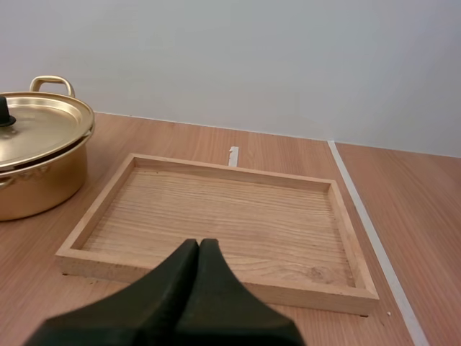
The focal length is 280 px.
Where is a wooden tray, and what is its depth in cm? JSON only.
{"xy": [216, 216], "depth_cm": 29.8}
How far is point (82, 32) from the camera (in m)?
0.411
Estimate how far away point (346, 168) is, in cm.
42.1
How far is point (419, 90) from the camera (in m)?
0.423
